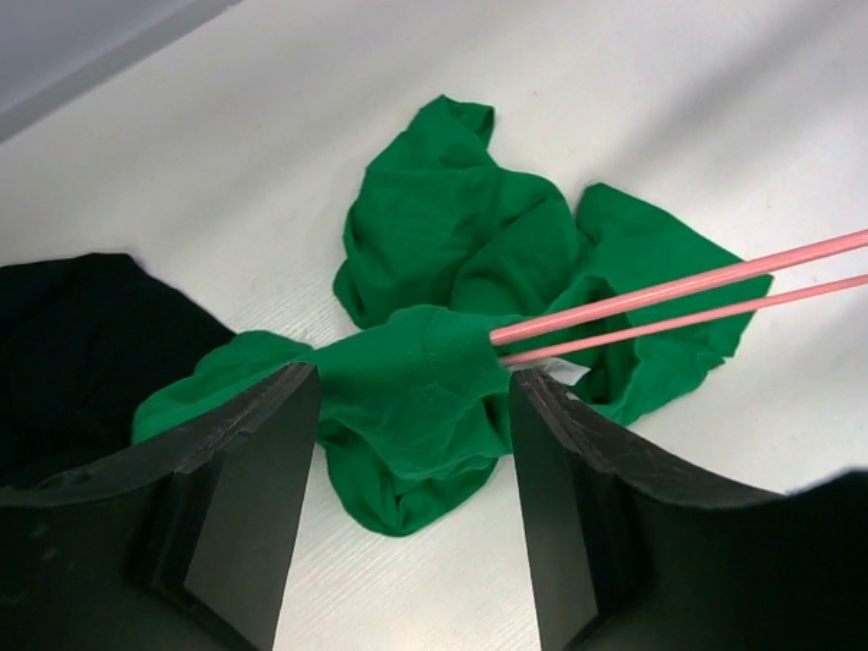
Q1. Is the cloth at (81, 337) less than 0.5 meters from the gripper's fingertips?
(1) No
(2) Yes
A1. 2

